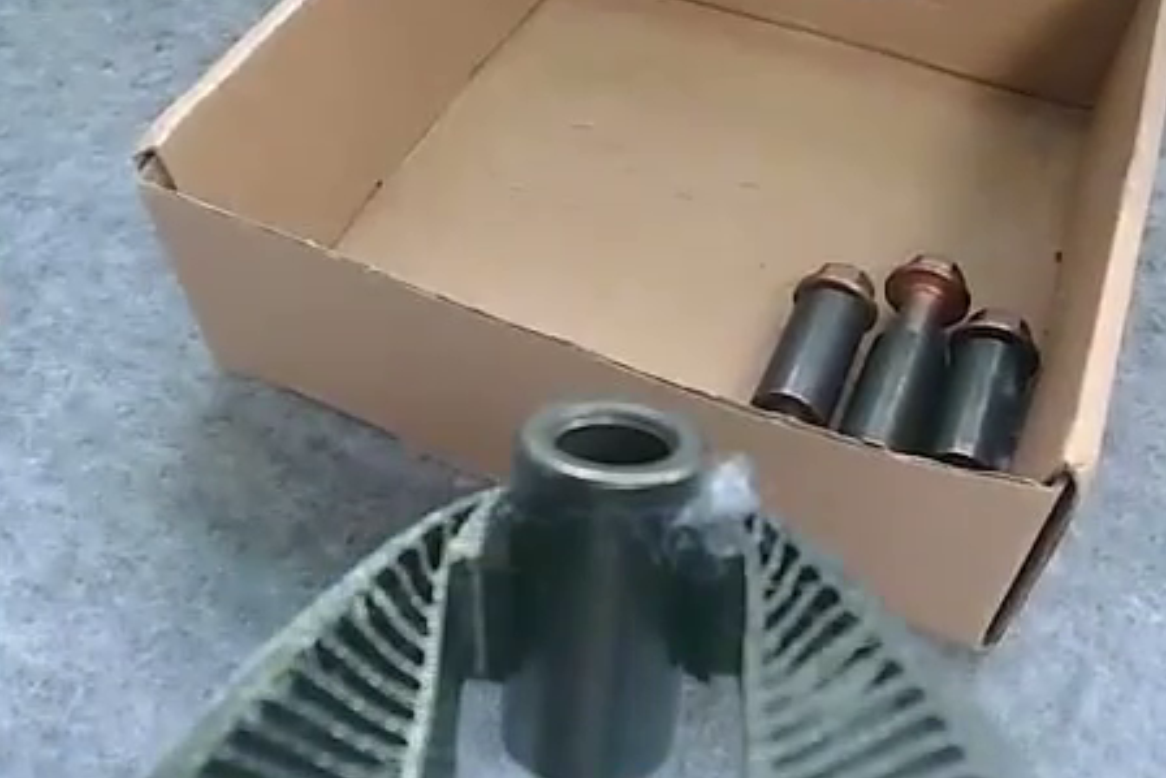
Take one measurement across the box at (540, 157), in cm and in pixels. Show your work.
Real span ≈ 18.7 cm
Edges: (202, 82), (1129, 289)
Span in the image = √((1129 - 202)² + (289 - 82)²) = 950 px
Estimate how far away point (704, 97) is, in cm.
35.3
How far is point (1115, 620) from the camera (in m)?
0.244
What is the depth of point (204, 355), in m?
0.282
